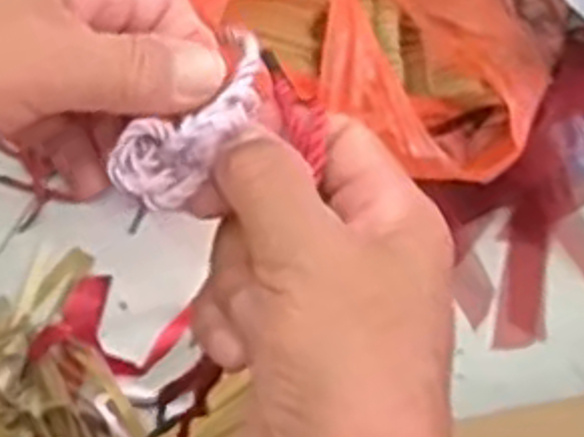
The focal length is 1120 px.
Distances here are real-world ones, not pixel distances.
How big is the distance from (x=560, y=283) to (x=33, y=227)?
38.1 centimetres

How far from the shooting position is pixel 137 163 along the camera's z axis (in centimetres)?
34.7

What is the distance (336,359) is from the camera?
304 millimetres

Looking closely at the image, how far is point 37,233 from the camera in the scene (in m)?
0.783

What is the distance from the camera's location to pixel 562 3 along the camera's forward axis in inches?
31.87

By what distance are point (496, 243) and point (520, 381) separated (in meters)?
0.102

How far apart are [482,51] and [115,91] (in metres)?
0.459

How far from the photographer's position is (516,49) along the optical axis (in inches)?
29.60

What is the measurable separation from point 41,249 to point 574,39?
41.8cm

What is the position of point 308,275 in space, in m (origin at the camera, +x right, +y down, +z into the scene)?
(0.004, 0.016, 0.312)

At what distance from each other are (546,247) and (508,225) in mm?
32

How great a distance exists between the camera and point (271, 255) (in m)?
0.318

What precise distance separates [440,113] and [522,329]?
0.174 metres

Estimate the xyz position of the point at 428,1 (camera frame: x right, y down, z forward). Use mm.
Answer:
(89, -143, 746)

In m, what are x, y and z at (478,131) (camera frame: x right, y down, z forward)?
(0.123, -0.059, 0.770)

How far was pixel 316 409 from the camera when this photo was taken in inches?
11.88

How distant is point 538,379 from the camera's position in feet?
2.633

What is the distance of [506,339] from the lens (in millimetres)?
821
